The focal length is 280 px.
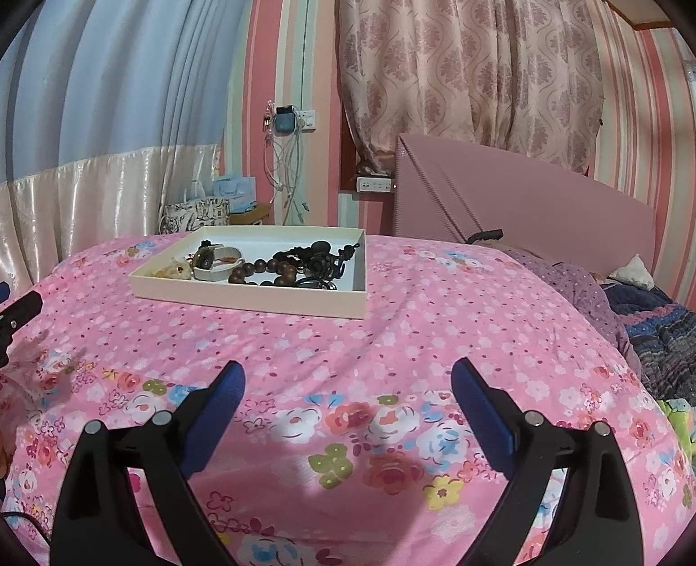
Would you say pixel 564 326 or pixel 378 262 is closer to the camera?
pixel 564 326

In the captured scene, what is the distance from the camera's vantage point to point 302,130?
102.0 cm

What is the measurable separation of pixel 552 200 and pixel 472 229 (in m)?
0.474

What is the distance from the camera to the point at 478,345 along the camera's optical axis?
253 millimetres

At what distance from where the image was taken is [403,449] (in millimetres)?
154

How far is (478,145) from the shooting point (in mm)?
968

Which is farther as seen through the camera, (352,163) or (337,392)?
(352,163)

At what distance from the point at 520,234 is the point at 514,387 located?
107.9cm

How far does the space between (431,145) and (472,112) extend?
0.272 meters

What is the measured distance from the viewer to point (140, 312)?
27.6 cm

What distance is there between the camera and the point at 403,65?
0.829 meters

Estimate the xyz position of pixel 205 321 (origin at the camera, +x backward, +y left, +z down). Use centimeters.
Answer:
(-27.7, 15.8, 4.3)

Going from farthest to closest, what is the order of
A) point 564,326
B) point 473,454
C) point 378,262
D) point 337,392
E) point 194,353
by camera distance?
point 378,262 > point 564,326 > point 194,353 > point 337,392 > point 473,454

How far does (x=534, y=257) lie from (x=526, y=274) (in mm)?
695

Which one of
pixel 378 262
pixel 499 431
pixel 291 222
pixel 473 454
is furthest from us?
pixel 291 222

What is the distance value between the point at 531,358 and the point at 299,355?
22.9 cm

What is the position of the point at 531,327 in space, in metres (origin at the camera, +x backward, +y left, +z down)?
(-0.275, -0.218, 0.053)

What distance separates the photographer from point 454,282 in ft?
1.209

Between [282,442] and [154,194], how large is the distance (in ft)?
2.578

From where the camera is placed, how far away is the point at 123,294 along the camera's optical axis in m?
0.310

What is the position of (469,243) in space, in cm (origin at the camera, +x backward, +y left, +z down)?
(-102.3, -48.4, -15.6)

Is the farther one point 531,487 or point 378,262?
point 378,262

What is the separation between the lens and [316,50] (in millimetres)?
854
